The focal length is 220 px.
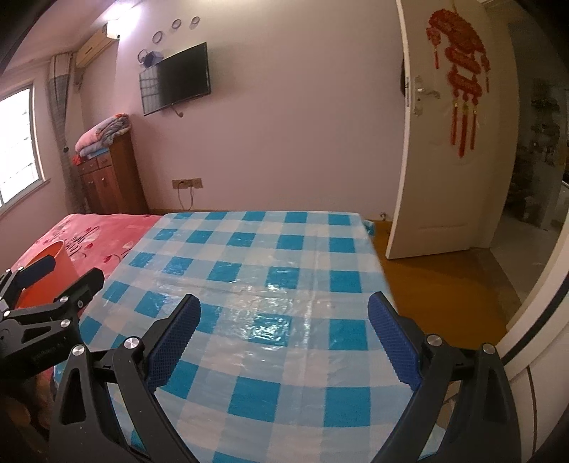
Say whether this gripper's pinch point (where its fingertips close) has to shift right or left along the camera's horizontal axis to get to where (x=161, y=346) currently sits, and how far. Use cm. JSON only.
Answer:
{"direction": "left", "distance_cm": 5.0}

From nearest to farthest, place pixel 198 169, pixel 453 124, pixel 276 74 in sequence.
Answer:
pixel 453 124 < pixel 276 74 < pixel 198 169

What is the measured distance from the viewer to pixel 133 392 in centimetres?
4.1

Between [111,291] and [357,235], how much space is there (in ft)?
1.880

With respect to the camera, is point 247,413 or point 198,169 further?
point 198,169

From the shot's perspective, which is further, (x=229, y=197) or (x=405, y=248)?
(x=229, y=197)

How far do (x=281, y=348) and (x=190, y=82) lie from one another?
66.97 inches

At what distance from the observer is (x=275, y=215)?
23.33 inches

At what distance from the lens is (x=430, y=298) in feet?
3.319

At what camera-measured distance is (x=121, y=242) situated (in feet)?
2.346

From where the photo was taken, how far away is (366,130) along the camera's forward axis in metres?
1.247

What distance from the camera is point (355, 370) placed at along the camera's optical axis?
237 millimetres

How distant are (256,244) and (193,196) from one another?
1.603 meters

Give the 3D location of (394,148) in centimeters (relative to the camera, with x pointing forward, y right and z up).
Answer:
(126.3, 72.5, 58.8)

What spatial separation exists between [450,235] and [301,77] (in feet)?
4.690

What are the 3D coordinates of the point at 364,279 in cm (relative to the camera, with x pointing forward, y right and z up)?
(38.0, 14.2, -7.9)

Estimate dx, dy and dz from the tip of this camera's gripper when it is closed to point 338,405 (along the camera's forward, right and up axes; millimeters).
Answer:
(70, 60, -164)

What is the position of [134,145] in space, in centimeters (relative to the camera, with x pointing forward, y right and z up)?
(165.4, -151.8, 90.7)

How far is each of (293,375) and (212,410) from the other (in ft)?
0.375

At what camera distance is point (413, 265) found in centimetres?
123.7

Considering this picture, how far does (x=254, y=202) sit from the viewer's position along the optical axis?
1.733 m

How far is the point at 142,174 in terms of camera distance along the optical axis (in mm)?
1822

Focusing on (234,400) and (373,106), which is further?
(373,106)

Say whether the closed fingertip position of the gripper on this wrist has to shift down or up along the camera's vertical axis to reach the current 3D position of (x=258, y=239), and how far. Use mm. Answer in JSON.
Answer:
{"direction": "up", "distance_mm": 30}

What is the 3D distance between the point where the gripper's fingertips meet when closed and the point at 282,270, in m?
0.283

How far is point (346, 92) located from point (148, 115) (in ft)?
5.467

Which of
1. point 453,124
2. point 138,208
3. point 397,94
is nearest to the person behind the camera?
point 453,124
